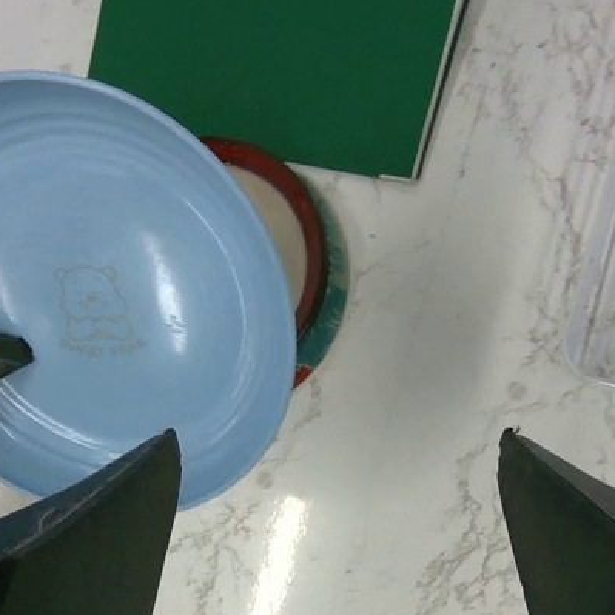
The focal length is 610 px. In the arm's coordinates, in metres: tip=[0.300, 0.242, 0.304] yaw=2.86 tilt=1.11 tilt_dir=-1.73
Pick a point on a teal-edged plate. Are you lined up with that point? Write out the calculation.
Teal-edged plate: pixel (325, 325)
Going straight down, the gripper lands at: (435, 484)
Error right in the image ~ -0.070 m
Error up in the image ~ 0.110 m
Image right, in the arm's axes = (cos(yaw), sin(yaw)) = (cos(2.86), sin(2.86)) = (-0.961, 0.278)
Image up, in the arm's axes = (-sin(yaw), cos(yaw)) = (-0.278, -0.961)
Move = error right * image right + error up * image up = -0.070 * (-0.961, 0.278) + 0.110 * (-0.278, -0.961) = (0.037, -0.125) m
New position = tip + move = (0.300, 0.242) + (0.037, -0.125) = (0.337, 0.117) m
Length of the move = sqrt(0.037**2 + (-0.125)**2) = 0.130 m
Lined up (within 0.02 m)? 0.130 >= 0.02, so no
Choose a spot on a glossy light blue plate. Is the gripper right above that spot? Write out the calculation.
Glossy light blue plate: pixel (87, 302)
Going straight down, the gripper lands at: (435, 484)
Error right in the image ~ -0.144 m
Error up in the image ~ 0.079 m
Image right, in the arm's axes = (cos(yaw), sin(yaw)) = (cos(2.86), sin(2.86)) = (-0.961, 0.278)
Image up, in the arm's axes = (-sin(yaw), cos(yaw)) = (-0.278, -0.961)
Move = error right * image right + error up * image up = -0.144 * (-0.961, 0.278) + 0.079 * (-0.278, -0.961) = (0.116, -0.116) m
New position = tip + move = (0.300, 0.242) + (0.116, -0.116) = (0.416, 0.126) m
Length of the move = sqrt(0.116**2 + (-0.116)**2) = 0.164 m
Lined up (within 0.02 m)? 0.164 >= 0.02, so no
